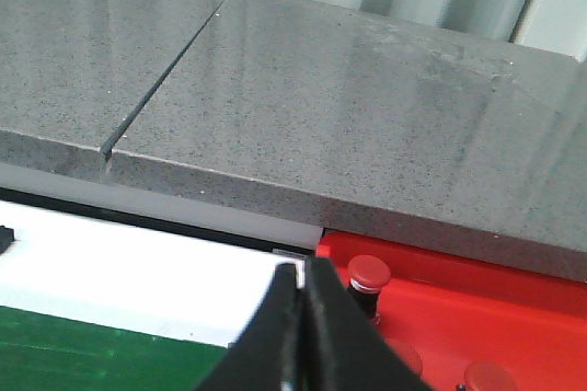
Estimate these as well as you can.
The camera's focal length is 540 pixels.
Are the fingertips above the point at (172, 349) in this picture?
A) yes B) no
A)

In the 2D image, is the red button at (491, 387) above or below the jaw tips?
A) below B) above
A)

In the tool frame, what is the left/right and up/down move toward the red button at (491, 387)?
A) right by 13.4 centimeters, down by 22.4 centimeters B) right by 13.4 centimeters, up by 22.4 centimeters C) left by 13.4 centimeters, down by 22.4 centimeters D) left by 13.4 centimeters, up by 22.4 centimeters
A)

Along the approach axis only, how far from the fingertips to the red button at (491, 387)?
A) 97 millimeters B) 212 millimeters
B)

